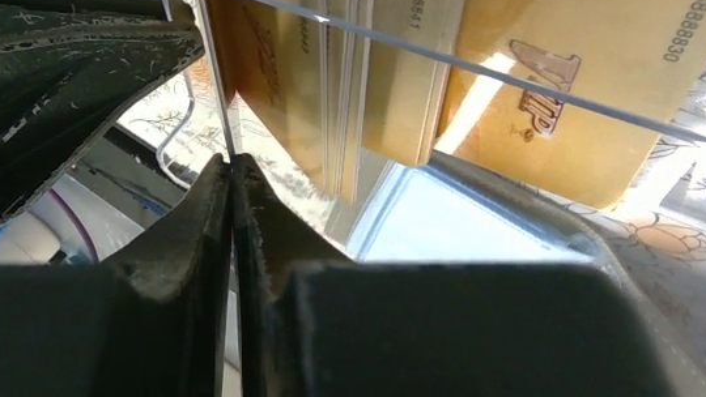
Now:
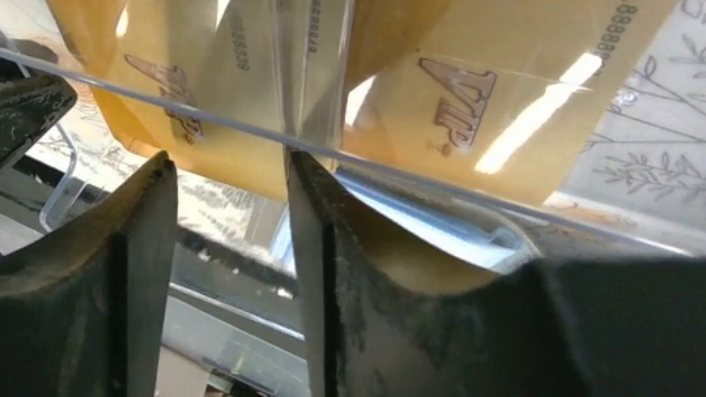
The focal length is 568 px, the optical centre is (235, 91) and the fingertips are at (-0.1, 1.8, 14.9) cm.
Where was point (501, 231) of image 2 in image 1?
[579, 238]
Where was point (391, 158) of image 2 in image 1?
[475, 143]
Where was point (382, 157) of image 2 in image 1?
[467, 142]
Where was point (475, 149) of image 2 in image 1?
[555, 137]
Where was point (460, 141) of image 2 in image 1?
[542, 128]
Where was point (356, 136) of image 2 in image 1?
[446, 119]
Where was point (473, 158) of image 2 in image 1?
[552, 148]
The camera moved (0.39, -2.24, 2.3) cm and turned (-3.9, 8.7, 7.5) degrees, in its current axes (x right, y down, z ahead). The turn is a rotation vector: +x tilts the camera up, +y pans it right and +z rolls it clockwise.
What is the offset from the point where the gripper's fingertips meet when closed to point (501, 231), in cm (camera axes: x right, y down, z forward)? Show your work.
In image 1: (579, 238)
Lens distortion: small
With the camera's turn undone = (579, 238) rotated by (3.9, -8.7, -7.5) degrees = (479, 151)
Parallax in y = 151 - 231 = -80 px
Pixels from centre = 151 - 91 = 60 px
Depth = (focal length * move down - pixels from centre * move ahead) / parallax = (568 * (-2.24) - 60 * 2.3) / (-80) = (-1272.32 - 138) / (-80) = -1410.32 / (-80) = 17.6 cm
Right of the camera = (x - centre x) * depth / focal length = (501 - 235) * 17.6 / 568 = 8.2 cm
Down from the camera = (y - centre y) * depth / focal length = (231 - 91) * 17.6 / 568 = 4.3 cm
Offset = (right, down, depth) - fingertips = (8.2, 4.3, 17.6) - (-0.1, 1.8, 14.9) = (8.3, 2.5, 2.7) cm
Between the fingers? no
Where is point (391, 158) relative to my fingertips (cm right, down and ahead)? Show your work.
In image 1: (475, 143)
Lens distortion: small
With the camera's turn undone = (475, 143) rotated by (3.9, -8.7, -7.5) degrees = (381, 78)
Parallax in y = 78 - 158 = -80 px
Pixels from centre = 78 - 91 = -13 px
Depth = (focal length * move down - pixels from centre * move ahead) / parallax = (568 * (-2.24) - (-13) * 2.3) / (-80) = (-1272.32 - (-29.9)) / (-80) = -1242.42 / (-80) = 15.5 cm
Right of the camera = (x - centre x) * depth / focal length = (391 - 235) * 15.5 / 568 = 4.3 cm
Down from the camera = (y - centre y) * depth / focal length = (158 - 91) * 15.5 / 568 = 1.8 cm
Offset = (right, down, depth) - fingertips = (4.3, 1.8, 15.5) - (-0.1, 1.8, 14.9) = (4.4, 0.0, 0.6) cm
Between the fingers? maybe
